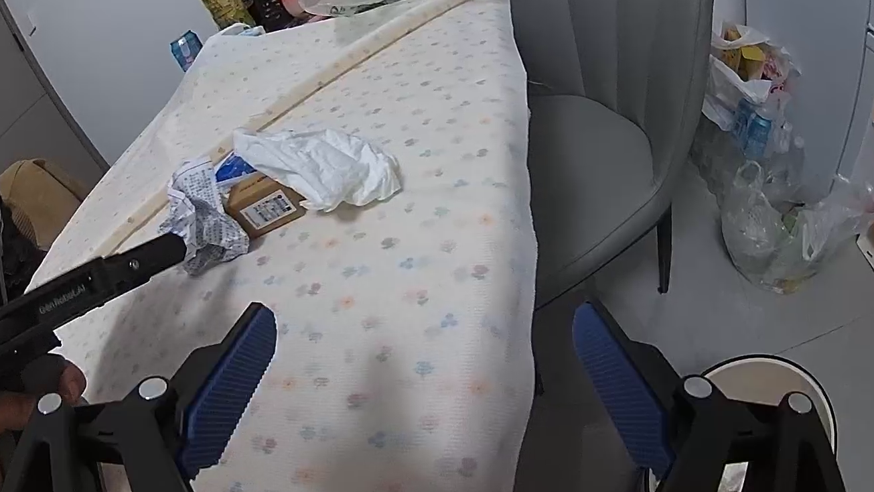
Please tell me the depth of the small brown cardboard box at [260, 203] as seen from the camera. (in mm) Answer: Roughly 248 millimeters
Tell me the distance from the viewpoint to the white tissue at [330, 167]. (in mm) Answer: Roughly 231 millimeters
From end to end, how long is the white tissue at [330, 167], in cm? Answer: Roughly 8.4 centimeters
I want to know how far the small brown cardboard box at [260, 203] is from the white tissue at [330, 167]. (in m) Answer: Roughly 0.058 meters
